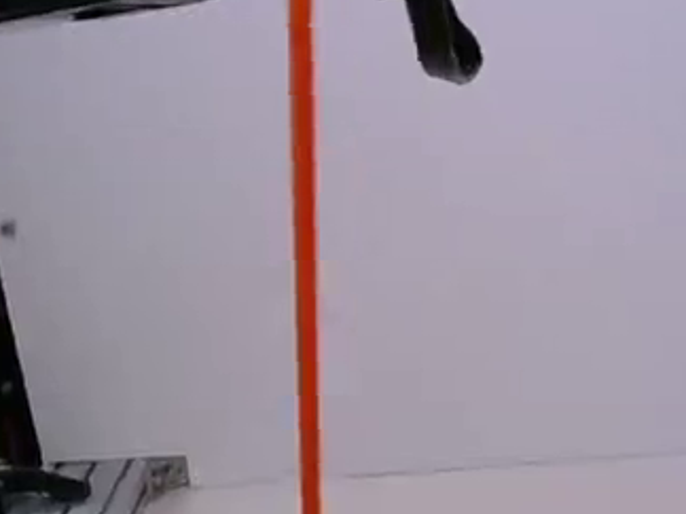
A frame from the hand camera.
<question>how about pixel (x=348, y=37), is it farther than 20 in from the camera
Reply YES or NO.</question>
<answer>YES</answer>
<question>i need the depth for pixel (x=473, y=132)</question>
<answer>30.7 in or so.</answer>
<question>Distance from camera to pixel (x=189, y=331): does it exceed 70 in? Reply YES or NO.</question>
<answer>NO</answer>
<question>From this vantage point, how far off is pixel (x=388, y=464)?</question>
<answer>I'd estimate 33.9 in.</answer>
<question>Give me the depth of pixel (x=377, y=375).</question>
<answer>Estimated at 33.0 in.</answer>
